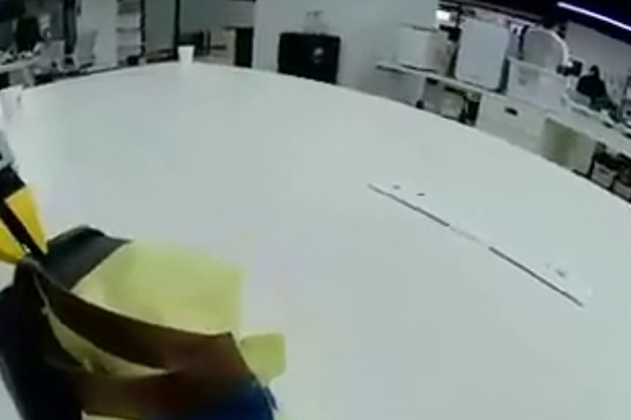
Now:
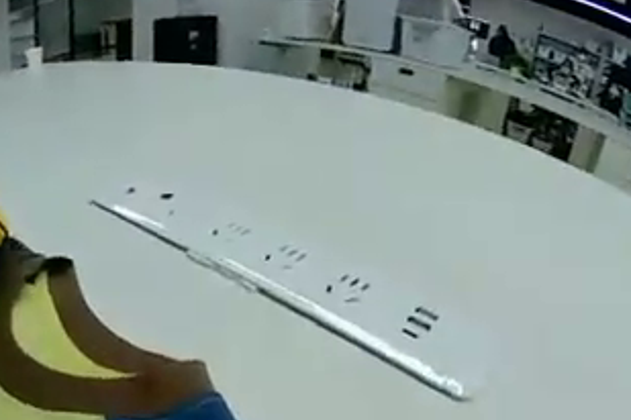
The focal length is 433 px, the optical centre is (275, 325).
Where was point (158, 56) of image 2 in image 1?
[281, 68]
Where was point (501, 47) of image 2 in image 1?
[591, 87]
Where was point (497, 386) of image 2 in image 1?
[598, 305]
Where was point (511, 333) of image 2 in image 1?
[602, 288]
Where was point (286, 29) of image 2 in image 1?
[403, 58]
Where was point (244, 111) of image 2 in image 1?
[425, 143]
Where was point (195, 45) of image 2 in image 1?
[317, 62]
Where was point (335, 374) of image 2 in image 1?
[537, 286]
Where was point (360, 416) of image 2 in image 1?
[550, 301]
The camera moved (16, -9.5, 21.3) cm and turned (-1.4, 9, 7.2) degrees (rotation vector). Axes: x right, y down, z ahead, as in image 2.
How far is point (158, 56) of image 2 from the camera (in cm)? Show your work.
In image 1: (281, 68)
Lens distortion: too large to triangulate
Estimated depth ≈ 220.1 cm
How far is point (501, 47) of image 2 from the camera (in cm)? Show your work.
In image 1: (591, 87)
Lens distortion: too large to triangulate
Estimated depth ≈ 393.5 cm
